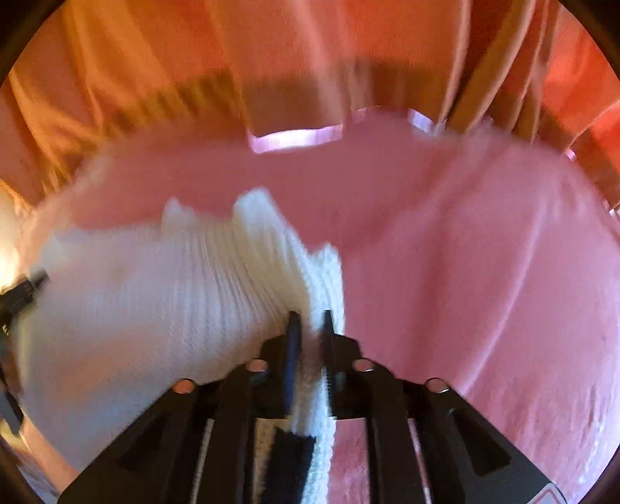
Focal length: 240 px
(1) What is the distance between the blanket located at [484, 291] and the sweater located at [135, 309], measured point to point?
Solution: Somewhere around 26.1 centimeters.
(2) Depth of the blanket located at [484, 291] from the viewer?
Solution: The blanket located at [484, 291] sits about 13.5 centimeters away.
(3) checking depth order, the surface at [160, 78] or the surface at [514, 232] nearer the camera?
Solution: The surface at [514, 232] is nearer.
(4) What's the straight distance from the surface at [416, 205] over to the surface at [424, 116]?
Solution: Close to 15.3 centimeters.
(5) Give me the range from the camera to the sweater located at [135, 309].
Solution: 14.7 centimeters or so.
